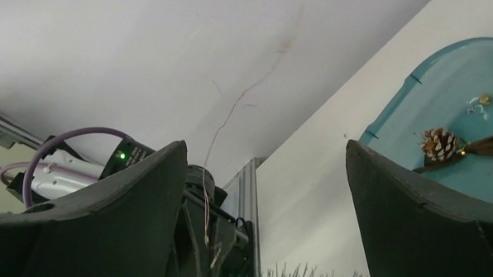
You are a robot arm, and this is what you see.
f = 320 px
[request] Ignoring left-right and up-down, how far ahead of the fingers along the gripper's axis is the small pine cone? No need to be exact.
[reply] Still 142 millimeters.
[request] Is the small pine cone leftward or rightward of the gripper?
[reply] My answer: right.
